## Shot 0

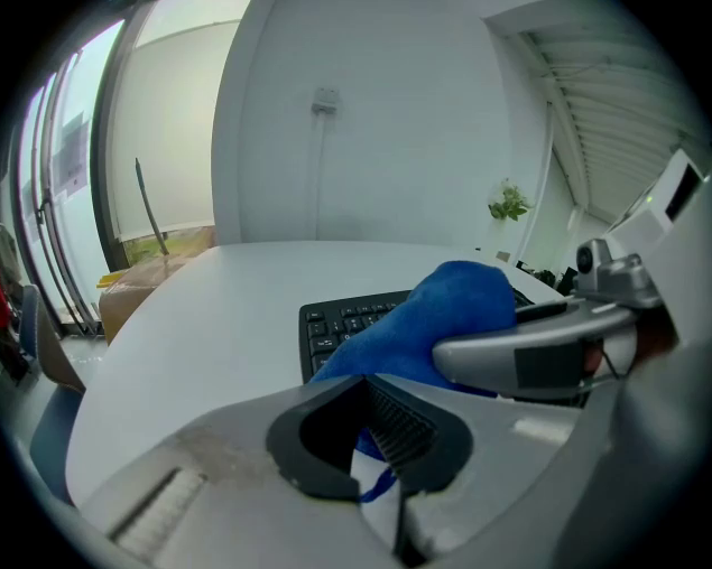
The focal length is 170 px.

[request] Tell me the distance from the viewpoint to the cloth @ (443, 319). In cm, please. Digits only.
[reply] 9.5
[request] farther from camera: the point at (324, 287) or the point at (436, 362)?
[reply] point at (324, 287)
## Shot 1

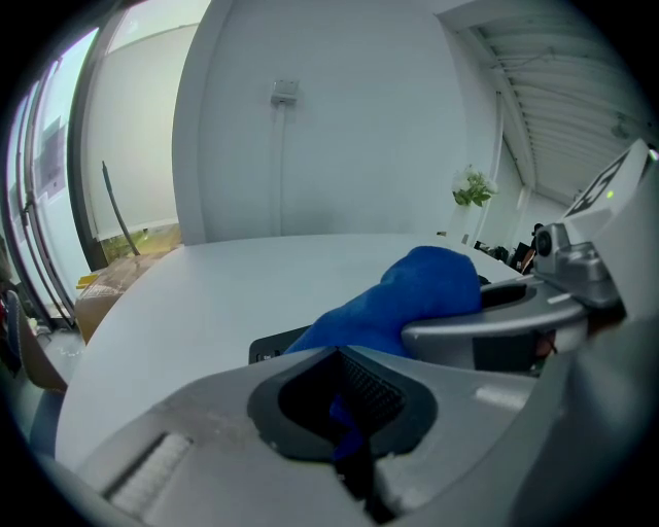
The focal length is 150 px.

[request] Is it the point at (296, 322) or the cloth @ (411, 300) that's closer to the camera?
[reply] cloth @ (411, 300)
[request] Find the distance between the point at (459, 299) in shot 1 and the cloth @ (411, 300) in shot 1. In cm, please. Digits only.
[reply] 3.5
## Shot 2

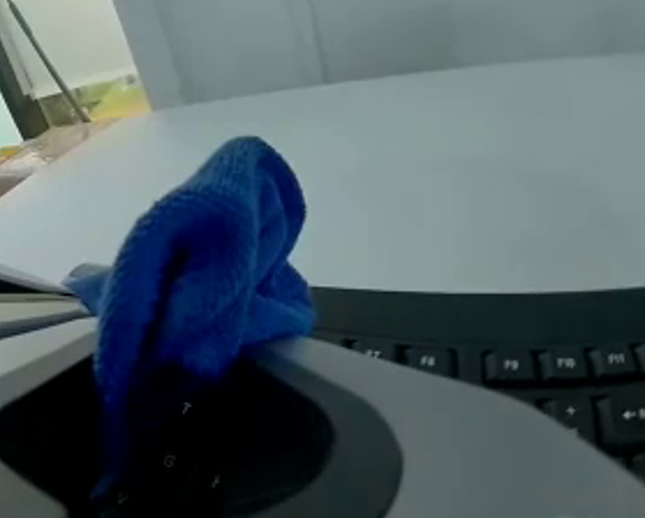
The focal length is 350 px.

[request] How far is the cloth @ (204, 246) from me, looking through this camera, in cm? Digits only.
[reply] 7.7
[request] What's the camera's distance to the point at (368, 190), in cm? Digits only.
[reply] 25.4
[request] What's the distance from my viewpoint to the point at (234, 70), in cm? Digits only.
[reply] 56.1
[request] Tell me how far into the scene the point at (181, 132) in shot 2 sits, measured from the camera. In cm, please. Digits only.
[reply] 40.0
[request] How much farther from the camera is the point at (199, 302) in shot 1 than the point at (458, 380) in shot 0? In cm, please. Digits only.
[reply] 10.4
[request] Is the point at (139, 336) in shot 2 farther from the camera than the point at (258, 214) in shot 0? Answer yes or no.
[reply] no
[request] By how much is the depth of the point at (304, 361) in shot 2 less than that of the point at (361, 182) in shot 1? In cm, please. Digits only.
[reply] 51.8
